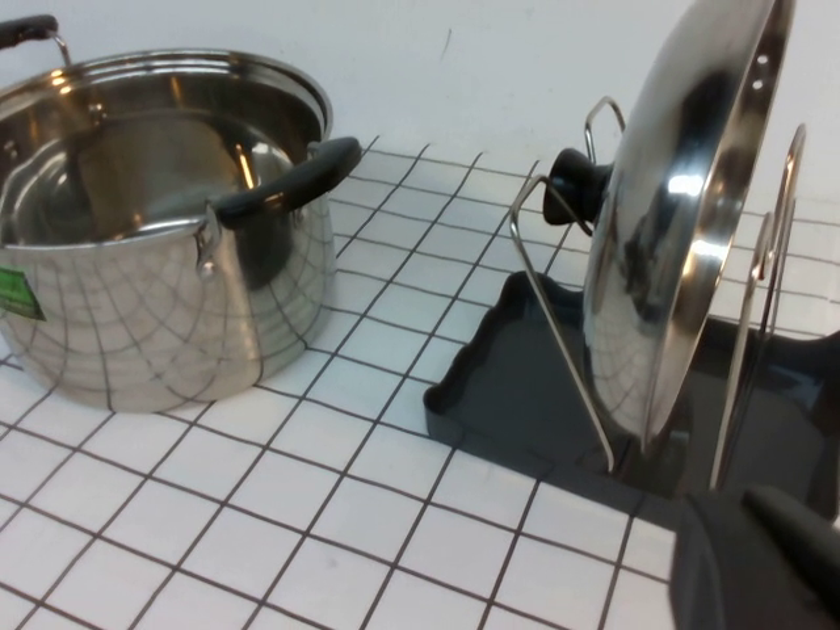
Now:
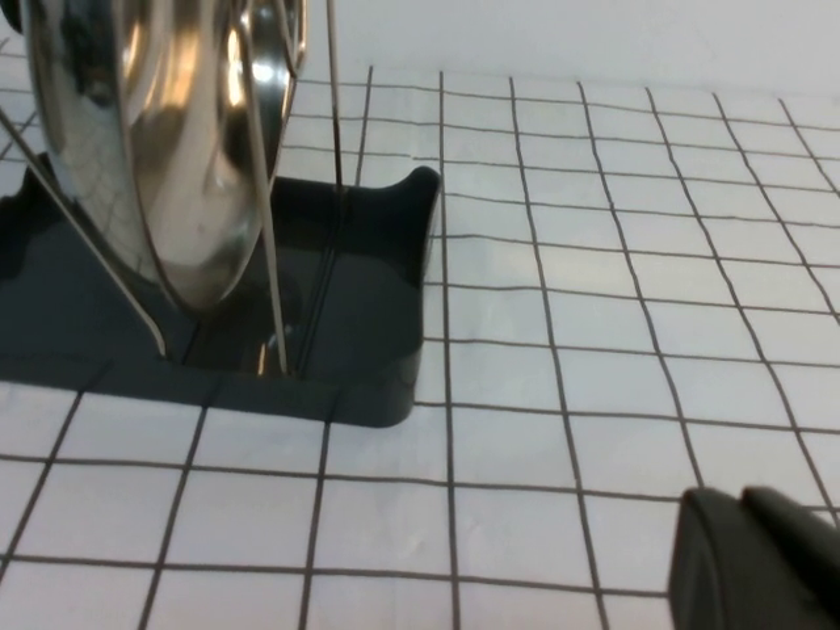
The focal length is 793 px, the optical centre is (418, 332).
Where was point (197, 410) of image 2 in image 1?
[625, 516]
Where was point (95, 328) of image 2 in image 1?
[547, 426]
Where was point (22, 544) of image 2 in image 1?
[499, 594]
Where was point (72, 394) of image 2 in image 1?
[532, 480]
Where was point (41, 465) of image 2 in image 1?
[511, 534]
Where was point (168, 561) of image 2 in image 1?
out of view
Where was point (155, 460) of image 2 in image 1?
[593, 552]
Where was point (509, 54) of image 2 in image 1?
out of view
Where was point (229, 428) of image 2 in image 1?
[650, 539]
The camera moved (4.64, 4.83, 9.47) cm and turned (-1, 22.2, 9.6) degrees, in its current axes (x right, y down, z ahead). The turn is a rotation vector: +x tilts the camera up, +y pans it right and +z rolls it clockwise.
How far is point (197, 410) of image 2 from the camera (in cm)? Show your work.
Match in image 1: (625, 516)
Lens distortion: small
Corrected for the turn = (625, 516) rotated by (1, -22.2, -9.6) degrees = (340, 486)
Disparity in x = 340 − 197 = 143 px
Pixels from centre = 340 − 418 = -78 px
Depth = (focal length × move right − pixels from centre × move ahead) ÷ disparity = (793 × 4.64 − (-78) × 9.47) ÷ 143 = (3679.52 − (-738.66)) ÷ 143 = 4418.18 ÷ 143 = 30.9 cm
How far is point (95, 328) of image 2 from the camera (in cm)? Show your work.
Match in image 1: (547, 426)
Lens distortion: small
Corrected for the turn = (547, 426) rotated by (1, -22.2, -9.6) degrees = (250, 416)
Disparity in x = 250 − 95 = 155 px
Pixels from centre = 250 − 418 = -168 px
Depth = (focal length × move right − pixels from centre × move ahead) ÷ disparity = (793 × 4.64 − (-168) × 9.47) ÷ 155 = (3679.52 − (-1590.96)) ÷ 155 = 5270.48 ÷ 155 = 34.0 cm
